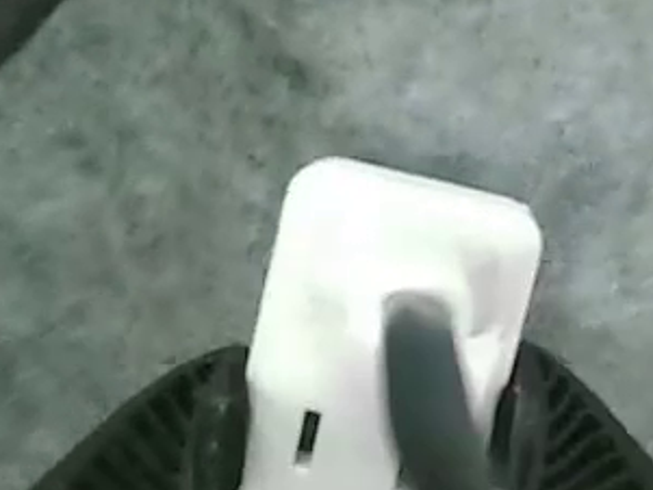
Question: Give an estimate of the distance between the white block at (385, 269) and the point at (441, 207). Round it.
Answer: 1 cm

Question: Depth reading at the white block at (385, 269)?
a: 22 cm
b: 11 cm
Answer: b

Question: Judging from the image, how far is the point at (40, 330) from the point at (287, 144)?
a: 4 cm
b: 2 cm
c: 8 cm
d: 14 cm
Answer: a

